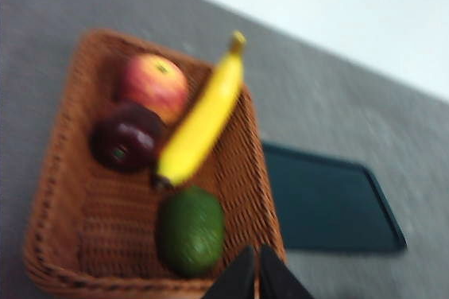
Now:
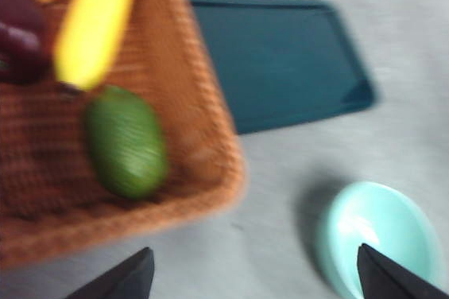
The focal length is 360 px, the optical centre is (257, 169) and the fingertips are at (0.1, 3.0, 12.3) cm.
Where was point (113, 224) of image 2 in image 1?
[161, 288]
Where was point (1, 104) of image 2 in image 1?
[105, 185]
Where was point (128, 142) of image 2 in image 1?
[200, 223]
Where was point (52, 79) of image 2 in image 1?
[151, 173]
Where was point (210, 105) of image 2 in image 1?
[263, 211]
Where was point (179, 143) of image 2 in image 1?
[231, 241]
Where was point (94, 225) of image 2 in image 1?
[144, 284]
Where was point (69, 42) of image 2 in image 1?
[174, 147]
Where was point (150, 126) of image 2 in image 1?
[218, 216]
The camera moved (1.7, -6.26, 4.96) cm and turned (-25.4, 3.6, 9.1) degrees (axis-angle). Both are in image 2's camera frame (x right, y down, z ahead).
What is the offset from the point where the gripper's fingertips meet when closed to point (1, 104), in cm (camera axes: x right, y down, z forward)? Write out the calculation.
Same point in image 1: (105, 185)
Lens distortion: small
With the camera's turn undone = (105, 185) rotated by (25.4, -3.6, -9.1) degrees = (57, 46)
Parallax in y = 46 − 104 = -58 px
Pixels from centre = 46 − 169 = -123 px
Depth = (focal length × move down − pixels from centre × move ahead) / parallax = (360 × (-6.26) − (-123) × 4.96) / (-58) = (-2253.6 − (-610.08)) / (-58) = -1643.52 / (-58) = 28.3 cm
Right of the camera ≈ -20.0 cm
Down from the camera ≈ -5.0 cm
Offset = (right, down, depth) − fingertips = (-20.0, -5.0, 28.3) − (0.1, 3.0, 12.3) = (-20.1, -8.0, 16.0) cm
Between the fingers? no
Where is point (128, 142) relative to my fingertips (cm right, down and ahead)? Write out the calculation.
Same point in image 1: (200, 223)
Lens distortion: small
With the camera's turn undone = (200, 223) rotated by (25.4, -3.6, -9.1) degrees = (171, 71)
Parallax in y = 71 − 142 = -71 px
Pixels from centre = 71 − 169 = -98 px
Depth = (focal length × move down − pixels from centre × move ahead) / parallax = (360 × (-6.26) − (-98) × 4.96) / (-71) = (-2253.6 − (-486.08)) / (-71) = -1767.52 / (-71) = 24.9 cm
Right of the camera = (x − centre x) × depth / focal length = (128 − 257) × 24.9 / 360 = -8.9 cm
Down from the camera = (y − centre y) × depth / focal length = (142 − 169) × 24.9 / 360 = -1.9 cm
Offset = (right, down, depth) − fingertips = (-8.9, -1.9, 24.9) − (0.1, 3.0, 12.3) = (-9.0, -4.9, 12.6) cm
Between the fingers? no
